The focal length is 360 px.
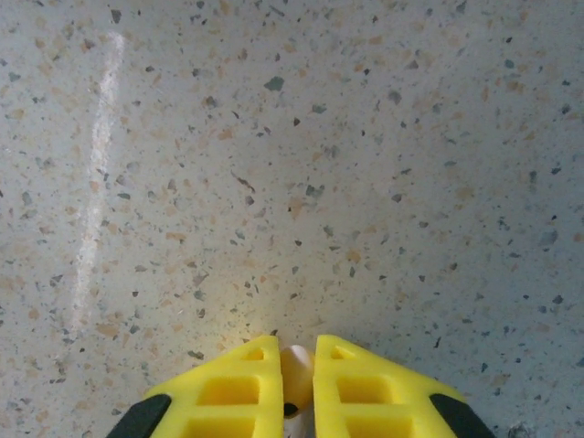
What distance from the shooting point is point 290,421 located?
3.88 inches

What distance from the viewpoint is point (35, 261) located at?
3.64 inches

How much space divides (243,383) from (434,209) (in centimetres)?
6.1

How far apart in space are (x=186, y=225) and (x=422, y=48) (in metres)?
0.071

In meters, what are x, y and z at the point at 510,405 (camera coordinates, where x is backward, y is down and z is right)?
(-0.098, 0.052, 0.061)

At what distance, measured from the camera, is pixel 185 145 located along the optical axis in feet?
0.288

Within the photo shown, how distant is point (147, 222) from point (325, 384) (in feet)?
0.190

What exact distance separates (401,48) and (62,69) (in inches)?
3.18

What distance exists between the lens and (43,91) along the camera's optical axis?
86 millimetres

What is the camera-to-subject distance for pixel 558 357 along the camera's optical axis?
9.6 centimetres

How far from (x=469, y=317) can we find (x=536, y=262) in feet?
0.073

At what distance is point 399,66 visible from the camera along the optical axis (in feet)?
0.278

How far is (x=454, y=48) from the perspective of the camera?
3.31 inches

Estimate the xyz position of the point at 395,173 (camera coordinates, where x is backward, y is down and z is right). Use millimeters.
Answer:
(-89, -11, 26)

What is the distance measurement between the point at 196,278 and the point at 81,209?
0.111ft

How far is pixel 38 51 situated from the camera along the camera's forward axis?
8.5 centimetres

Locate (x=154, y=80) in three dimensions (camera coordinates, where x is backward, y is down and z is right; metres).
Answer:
(-0.085, -0.033, -0.033)

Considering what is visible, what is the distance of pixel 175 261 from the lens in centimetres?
9.2
